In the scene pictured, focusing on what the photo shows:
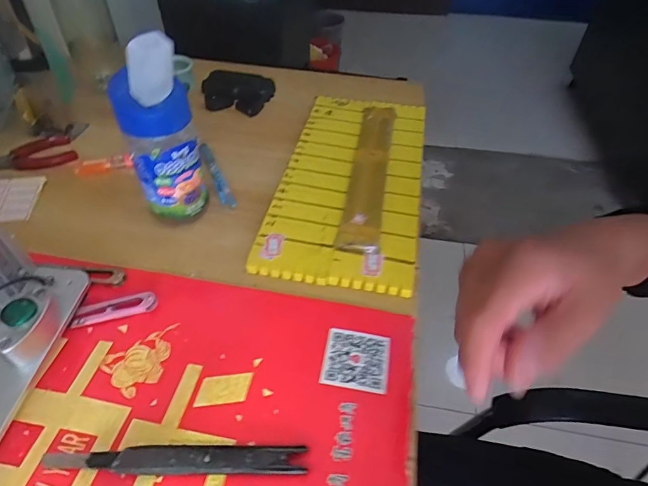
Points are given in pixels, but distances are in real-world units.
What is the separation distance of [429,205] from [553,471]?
1.062 m

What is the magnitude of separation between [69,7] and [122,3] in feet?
0.788

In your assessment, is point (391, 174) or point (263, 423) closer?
point (263, 423)

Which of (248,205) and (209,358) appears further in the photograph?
(248,205)

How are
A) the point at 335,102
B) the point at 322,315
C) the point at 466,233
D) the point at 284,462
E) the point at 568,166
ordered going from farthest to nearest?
the point at 568,166 → the point at 466,233 → the point at 335,102 → the point at 322,315 → the point at 284,462

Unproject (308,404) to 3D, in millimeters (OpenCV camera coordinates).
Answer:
(-12, 123, 319)

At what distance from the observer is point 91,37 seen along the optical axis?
0.613 m

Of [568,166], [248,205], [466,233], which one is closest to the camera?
[248,205]

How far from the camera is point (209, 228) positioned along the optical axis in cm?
44.8

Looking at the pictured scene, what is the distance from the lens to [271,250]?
16.29 inches

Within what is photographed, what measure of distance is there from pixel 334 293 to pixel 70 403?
22.7cm

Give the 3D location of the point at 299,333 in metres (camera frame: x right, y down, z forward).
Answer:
(-0.021, 0.078, 0.360)

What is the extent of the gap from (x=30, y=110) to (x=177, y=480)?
504 mm

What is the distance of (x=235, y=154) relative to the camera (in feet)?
1.775

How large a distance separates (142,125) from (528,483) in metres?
0.543

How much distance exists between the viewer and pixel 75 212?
47.1cm

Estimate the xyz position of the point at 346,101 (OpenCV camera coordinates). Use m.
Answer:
(0.033, -0.208, 0.616)

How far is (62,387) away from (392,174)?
0.388 metres

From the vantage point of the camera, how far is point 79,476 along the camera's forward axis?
0.912 ft

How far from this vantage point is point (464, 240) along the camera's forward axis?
4.448 ft

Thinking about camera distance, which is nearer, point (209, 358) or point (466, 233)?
point (209, 358)

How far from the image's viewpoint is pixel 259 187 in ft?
1.648

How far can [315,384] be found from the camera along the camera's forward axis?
330 millimetres
